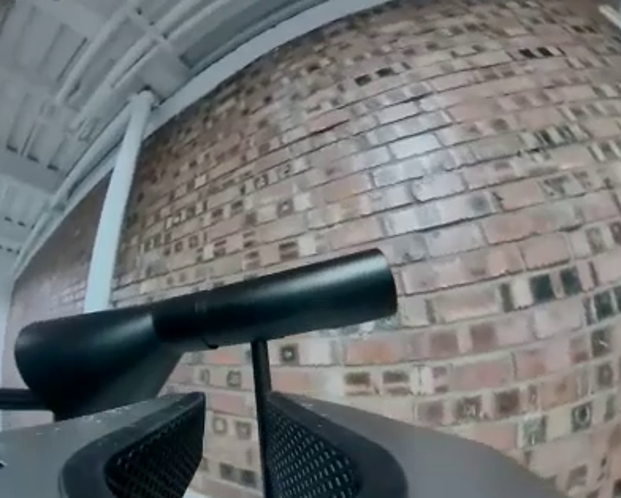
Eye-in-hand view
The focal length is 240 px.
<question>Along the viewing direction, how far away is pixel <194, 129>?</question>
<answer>102.0 centimetres</answer>
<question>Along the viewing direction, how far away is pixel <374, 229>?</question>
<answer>57.2 centimetres</answer>
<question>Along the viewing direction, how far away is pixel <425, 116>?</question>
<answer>62.4 centimetres</answer>
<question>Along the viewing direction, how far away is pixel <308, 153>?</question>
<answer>71.3 centimetres</answer>
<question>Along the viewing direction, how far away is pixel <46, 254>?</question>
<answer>167.7 centimetres</answer>
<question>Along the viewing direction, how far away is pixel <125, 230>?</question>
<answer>98.3 centimetres</answer>
